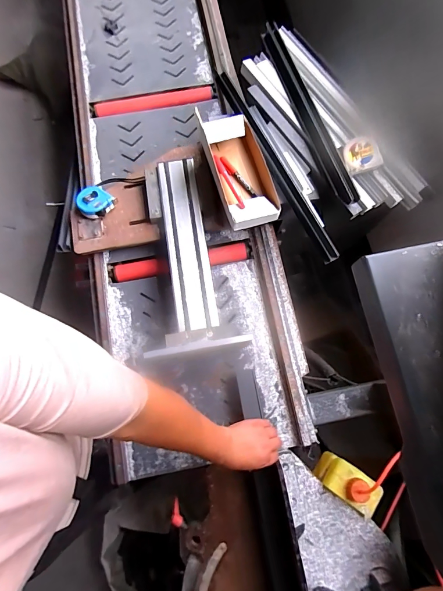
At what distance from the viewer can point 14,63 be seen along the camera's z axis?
1.576 metres

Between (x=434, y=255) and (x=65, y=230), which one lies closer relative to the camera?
(x=434, y=255)

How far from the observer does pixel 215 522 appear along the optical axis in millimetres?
643

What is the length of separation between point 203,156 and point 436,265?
61.3cm

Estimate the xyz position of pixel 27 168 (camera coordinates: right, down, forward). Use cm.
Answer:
(-110.7, -72.5, 190.5)

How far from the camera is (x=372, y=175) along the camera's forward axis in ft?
2.126

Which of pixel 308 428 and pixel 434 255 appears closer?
pixel 434 255

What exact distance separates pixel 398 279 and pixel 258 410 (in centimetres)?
50.1

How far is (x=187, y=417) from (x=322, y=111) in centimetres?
67.3

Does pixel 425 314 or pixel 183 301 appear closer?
pixel 425 314

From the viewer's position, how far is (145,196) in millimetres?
743

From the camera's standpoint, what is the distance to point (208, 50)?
0.889 meters

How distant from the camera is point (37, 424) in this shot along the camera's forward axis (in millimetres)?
267

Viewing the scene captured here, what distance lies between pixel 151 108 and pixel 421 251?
81.6 centimetres

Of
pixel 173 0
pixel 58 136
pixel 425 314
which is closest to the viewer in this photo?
pixel 425 314

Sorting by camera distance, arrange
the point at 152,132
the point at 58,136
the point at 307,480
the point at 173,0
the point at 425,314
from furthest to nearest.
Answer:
the point at 58,136, the point at 173,0, the point at 152,132, the point at 307,480, the point at 425,314

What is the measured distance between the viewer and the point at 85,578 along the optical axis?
1.197 m

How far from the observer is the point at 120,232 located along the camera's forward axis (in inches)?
28.47

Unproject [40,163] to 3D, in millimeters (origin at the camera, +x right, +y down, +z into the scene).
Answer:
(-1010, -738, 1862)

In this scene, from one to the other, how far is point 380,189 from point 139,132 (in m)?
0.579

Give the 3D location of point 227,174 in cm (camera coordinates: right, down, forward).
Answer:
(1.1, -23.7, 65.6)

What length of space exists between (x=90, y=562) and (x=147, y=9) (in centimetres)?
181.9

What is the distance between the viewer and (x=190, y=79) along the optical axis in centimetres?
87.0
